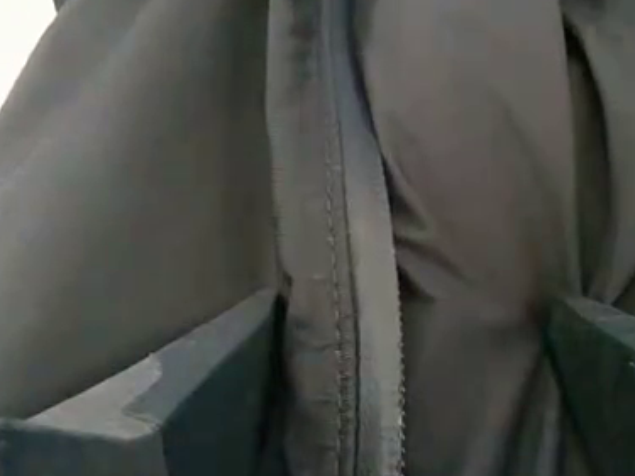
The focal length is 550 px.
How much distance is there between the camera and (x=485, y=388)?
0.103m

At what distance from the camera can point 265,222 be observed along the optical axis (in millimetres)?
116

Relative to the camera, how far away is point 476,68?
0.106 meters

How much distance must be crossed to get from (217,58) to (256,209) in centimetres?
3.4

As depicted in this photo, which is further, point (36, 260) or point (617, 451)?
point (36, 260)

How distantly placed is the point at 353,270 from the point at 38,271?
0.197ft

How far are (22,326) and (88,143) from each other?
37 millimetres

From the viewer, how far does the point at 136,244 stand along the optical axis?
11.1 cm

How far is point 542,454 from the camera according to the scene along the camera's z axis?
100 mm

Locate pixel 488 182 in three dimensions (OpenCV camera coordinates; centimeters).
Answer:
(3.4, -1.1, 10.6)

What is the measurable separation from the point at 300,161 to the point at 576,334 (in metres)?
0.058

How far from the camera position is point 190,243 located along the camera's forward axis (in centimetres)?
11.4

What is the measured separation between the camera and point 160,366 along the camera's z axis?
0.074 metres

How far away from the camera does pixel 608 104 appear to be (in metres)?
0.107

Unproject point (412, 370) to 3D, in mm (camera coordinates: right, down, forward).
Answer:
(18, 25, 103)

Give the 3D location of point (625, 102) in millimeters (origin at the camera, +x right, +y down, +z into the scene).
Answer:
(62, -27, 106)

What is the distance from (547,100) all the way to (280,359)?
0.073 metres

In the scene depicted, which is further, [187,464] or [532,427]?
[532,427]

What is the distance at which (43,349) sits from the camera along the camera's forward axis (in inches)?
4.14
